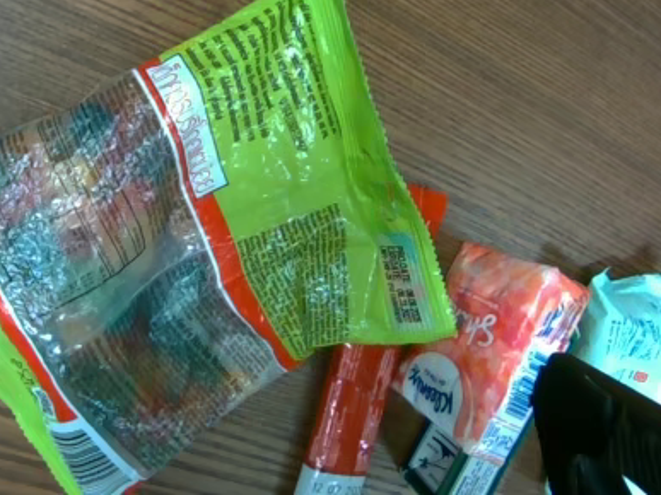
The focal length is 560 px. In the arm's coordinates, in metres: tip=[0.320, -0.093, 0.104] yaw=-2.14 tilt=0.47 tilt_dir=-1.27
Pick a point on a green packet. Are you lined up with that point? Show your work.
Green packet: at (176, 238)
Spot straight below the gripper: (170, 261)
Error right in the image ≈ 0.002 m
Error up in the image ≈ 0.008 m
Image right, in the arm's axes = (cos(yaw), sin(yaw)) = (cos(-2.14), sin(-2.14)) = (-0.539, -0.842)
Image up, in the arm's axes = (-sin(yaw), cos(yaw)) = (0.842, -0.539)
Move = error right × image right + error up × image up = 0.002 × (-0.539, -0.842) + 0.008 × (0.842, -0.539) = (0.006, -0.006) m
New position = tip + move = (0.320, -0.093) + (0.006, -0.006) = (0.326, -0.099) m
Distance to move = √(0.006² + (-0.006)²) = 0.008 m
Lined up (within 0.02 m)? 0.008 < 0.02, so yes
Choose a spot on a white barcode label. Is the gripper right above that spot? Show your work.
White barcode label: at (99, 463)
Spot straight below the gripper: (170, 261)
Error right in the image ≈ -0.025 m
Error up in the image ≈ -0.068 m
Image right, in the arm's axes = (cos(yaw), sin(yaw)) = (cos(-2.14), sin(-2.14)) = (-0.539, -0.842)
Image up, in the arm's axes = (-sin(yaw), cos(yaw)) = (0.842, -0.539)
Move = error right × image right + error up × image up = -0.025 × (-0.539, -0.842) + (-0.068) × (0.842, -0.539) = (-0.044, 0.058) m
New position = tip + move = (0.320, -0.093) + (-0.044, 0.058) = (0.276, -0.035) m
Distance to move = √((-0.044)² + 0.058²) = 0.073 m
Lined up (within 0.02 m)? 0.073 ≥ 0.02, so no
